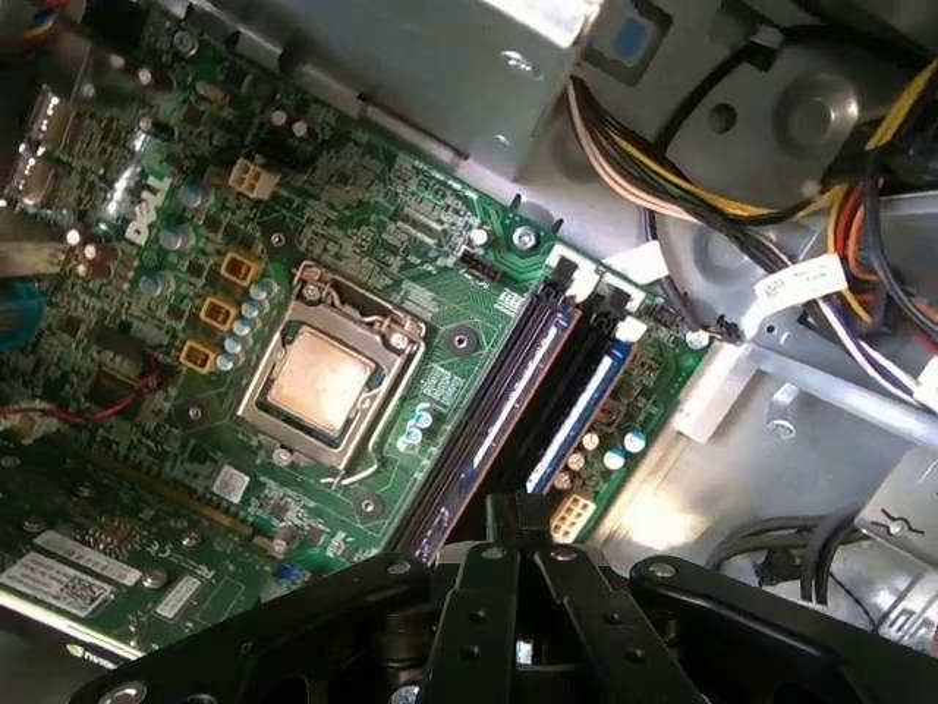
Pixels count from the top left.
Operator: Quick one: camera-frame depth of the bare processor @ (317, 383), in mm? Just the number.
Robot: 213
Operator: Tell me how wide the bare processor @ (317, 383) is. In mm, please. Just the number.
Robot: 32
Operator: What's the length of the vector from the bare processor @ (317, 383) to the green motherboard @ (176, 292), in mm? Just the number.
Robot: 62
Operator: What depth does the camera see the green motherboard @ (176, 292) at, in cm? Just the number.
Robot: 21.3
